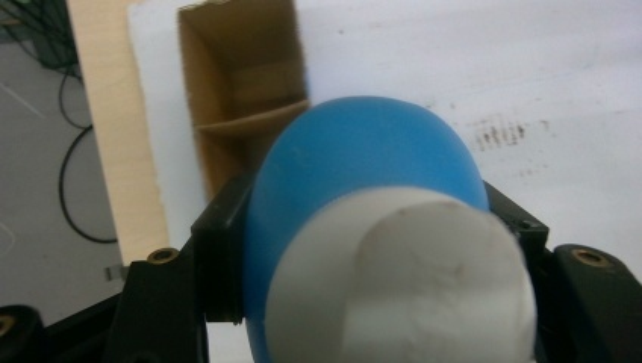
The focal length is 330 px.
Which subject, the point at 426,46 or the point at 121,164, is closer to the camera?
the point at 426,46

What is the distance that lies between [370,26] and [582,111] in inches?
11.63

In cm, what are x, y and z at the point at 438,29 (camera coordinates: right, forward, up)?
(15.1, 42.2, 19.7)

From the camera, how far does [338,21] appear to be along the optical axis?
424 mm

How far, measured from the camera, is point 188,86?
26.8 cm

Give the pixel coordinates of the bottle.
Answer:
(364, 174)

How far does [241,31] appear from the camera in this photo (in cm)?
32.5

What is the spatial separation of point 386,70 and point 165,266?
0.407 m

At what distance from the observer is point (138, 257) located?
1.508 ft

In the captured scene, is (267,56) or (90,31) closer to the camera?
(267,56)

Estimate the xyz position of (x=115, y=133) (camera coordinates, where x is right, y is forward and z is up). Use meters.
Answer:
(-0.286, 0.454, 0.067)

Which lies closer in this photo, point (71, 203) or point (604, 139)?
point (604, 139)

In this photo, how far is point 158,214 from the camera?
0.454 m

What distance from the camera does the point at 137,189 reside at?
0.455m

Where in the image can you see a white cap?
(402, 279)

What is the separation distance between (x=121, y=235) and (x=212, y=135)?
27.4 centimetres

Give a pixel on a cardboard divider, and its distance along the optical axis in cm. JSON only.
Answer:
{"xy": [250, 120], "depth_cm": 27.0}

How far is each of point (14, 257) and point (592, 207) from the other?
64.04 inches

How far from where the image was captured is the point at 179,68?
1.434 feet

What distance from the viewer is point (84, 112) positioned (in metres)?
1.121
